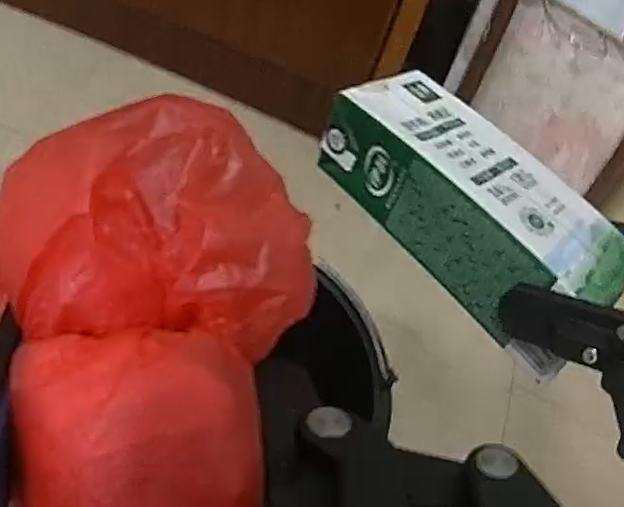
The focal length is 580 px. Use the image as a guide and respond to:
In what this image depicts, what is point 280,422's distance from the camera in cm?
8.9

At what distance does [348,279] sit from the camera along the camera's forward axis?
2.464 ft

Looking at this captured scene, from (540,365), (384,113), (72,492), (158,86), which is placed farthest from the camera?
(158,86)

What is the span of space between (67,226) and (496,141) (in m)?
0.177

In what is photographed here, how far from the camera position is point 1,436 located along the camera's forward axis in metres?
0.073

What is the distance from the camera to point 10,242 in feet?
0.317

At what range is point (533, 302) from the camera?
6.78 inches

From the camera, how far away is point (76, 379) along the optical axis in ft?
0.253

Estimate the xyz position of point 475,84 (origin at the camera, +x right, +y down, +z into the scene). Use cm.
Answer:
(24.5, -22.5, 78.1)

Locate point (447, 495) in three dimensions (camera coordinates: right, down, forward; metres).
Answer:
(0.023, 0.036, 0.081)

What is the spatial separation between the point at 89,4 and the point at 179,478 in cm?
95.5

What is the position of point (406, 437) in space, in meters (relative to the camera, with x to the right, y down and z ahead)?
(0.118, 0.208, 0.635)

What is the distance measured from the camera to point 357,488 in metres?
0.073

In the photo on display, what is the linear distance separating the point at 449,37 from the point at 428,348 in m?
0.696

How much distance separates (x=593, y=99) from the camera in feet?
2.496

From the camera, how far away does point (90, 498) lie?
0.070 metres

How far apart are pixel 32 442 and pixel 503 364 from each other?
760mm

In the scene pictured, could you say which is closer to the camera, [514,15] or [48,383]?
[48,383]

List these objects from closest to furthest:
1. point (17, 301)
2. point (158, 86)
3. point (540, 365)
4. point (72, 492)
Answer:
point (72, 492) → point (17, 301) → point (540, 365) → point (158, 86)

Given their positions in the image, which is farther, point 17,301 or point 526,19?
point 526,19

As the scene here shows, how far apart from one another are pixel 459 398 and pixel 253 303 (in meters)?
0.652

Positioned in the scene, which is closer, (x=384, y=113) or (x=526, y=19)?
(x=384, y=113)
